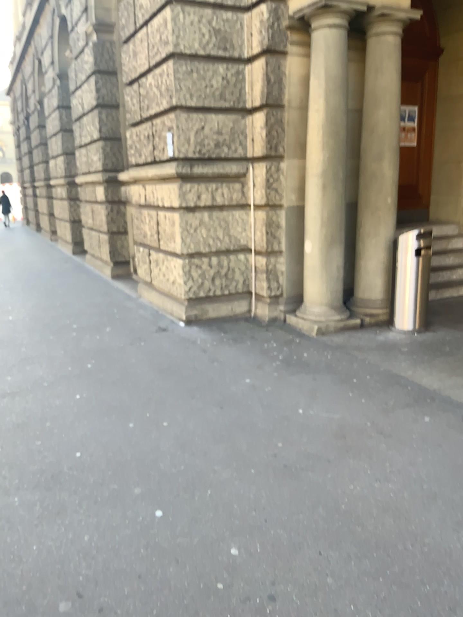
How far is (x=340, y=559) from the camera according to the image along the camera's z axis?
2178 mm

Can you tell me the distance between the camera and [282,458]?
118 inches

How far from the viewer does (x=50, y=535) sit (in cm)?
235

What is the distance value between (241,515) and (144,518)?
0.46 meters

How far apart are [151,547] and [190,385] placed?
187cm

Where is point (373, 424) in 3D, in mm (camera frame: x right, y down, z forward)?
(935, 800, 3373)

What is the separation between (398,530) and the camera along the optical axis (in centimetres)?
235

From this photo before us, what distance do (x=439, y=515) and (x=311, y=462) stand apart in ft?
2.39

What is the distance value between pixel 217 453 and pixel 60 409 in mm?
1296

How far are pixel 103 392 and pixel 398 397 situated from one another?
2.20 m

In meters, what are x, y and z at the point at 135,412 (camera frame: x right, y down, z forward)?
(-0.67, 0.77, 3.62)

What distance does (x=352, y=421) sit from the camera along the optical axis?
11.2 feet

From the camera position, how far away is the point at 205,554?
221cm

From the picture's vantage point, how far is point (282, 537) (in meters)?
2.31

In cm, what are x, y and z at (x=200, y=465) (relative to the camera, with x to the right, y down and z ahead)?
(-17, 92, 292)

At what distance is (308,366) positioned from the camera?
4457mm

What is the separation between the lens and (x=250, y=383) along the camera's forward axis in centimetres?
412
